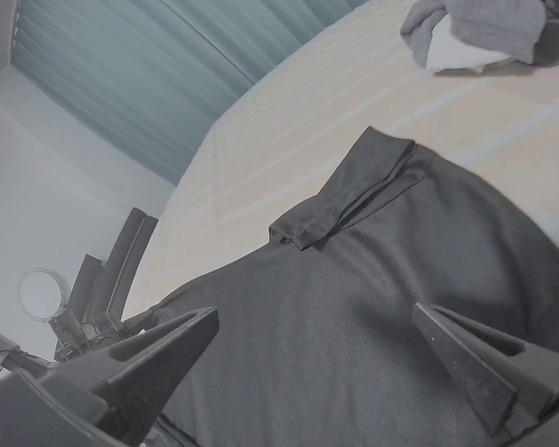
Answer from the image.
what depth is the surface at (x=158, y=69) at
(in m) Number only. 1.22
what depth is the surface at (x=484, y=59) at
(in m) Number only. 0.11
what depth is the surface at (x=144, y=239) at
(in m) Number only. 1.96
what depth is the surface at (x=463, y=296) at
(in m) Number only. 0.09
